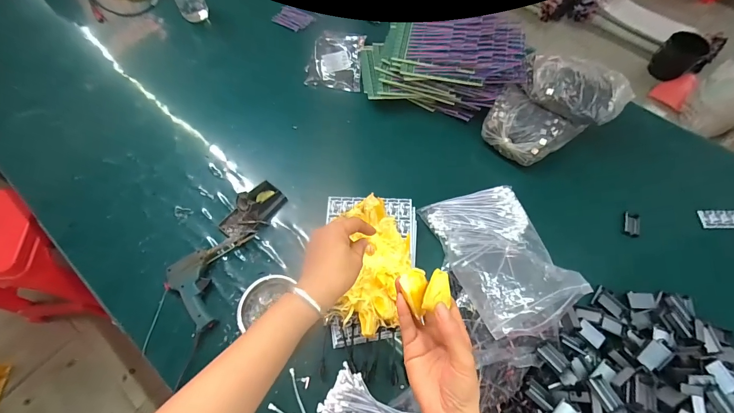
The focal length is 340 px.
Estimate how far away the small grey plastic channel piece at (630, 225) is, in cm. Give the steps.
Edges: (632, 213), (631, 236)
Physical size ≈ 5.1 cm
Size in pixels = √((632 - 631)² + (236 - 213)²) = 23 px
Depth = focal length · physical size / size in pixels = 340 · 5.1 / 23 = 75.4 cm
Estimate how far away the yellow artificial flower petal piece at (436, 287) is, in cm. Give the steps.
Edges: (441, 270), (427, 311)
Physical size ≈ 4.5 cm
Size in pixels = √((441 - 427)² + (311 - 270)²) = 43 px
Depth = focal length · physical size / size in pixels = 340 · 4.5 / 43 = 35.6 cm
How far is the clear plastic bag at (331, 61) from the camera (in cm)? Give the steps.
Edges: (338, 32), (332, 88)
Physical size ≈ 15.5 cm
Size in pixels = √((338 - 332)² + (88 - 32)²) = 56 px
Depth = focal length · physical size / size in pixels = 340 · 15.5 / 56 = 94.1 cm
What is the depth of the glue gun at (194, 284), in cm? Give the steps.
Edges: (241, 233), (196, 333)
Physical size ≈ 22.9 cm
Size in pixels = √((241 - 196)² + (333 - 233)²) = 110 px
Depth = focal length · physical size / size in pixels = 340 · 22.9 / 110 = 70.8 cm
